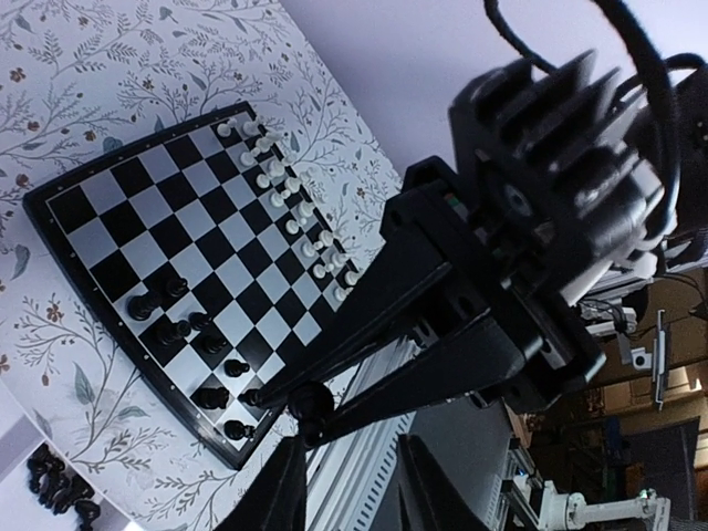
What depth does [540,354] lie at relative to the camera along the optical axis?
11.7 cm

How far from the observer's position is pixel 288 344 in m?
0.360

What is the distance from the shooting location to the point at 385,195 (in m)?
0.625

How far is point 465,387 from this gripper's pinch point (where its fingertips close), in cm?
3.7

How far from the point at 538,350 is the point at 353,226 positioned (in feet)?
1.426

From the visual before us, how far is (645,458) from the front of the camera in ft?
7.230

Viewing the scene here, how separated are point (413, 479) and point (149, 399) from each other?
0.843 ft

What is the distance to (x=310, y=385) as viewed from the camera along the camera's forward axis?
0.380ft

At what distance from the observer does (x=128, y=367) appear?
9.89 inches

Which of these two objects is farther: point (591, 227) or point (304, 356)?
point (304, 356)

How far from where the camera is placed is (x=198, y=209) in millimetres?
325

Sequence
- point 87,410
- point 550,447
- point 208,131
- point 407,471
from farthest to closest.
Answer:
point 550,447, point 208,131, point 87,410, point 407,471

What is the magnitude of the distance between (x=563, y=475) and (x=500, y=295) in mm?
3045

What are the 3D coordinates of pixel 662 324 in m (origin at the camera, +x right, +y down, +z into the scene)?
(0.592, 0.123, 0.543)

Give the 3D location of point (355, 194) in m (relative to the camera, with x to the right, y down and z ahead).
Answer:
(0.007, -0.098, 0.557)

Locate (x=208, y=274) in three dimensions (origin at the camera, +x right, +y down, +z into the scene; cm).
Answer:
(-12.5, 1.3, 31.5)

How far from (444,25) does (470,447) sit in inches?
29.13

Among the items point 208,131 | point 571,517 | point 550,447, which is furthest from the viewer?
point 550,447

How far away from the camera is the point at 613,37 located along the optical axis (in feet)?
1.414

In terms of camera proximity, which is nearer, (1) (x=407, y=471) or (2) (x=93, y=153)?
(1) (x=407, y=471)

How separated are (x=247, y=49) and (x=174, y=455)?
0.504 m

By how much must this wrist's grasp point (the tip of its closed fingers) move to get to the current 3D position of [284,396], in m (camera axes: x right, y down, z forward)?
(-0.022, -0.007, 0.025)

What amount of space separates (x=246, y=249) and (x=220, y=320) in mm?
77

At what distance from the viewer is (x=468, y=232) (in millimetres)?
120

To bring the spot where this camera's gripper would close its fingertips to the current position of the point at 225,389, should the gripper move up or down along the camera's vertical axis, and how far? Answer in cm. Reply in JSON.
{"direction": "down", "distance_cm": 4.7}

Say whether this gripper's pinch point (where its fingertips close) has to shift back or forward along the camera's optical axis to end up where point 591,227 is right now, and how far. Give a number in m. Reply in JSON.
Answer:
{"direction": "back", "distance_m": 0.050}

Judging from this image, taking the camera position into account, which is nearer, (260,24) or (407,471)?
(407,471)
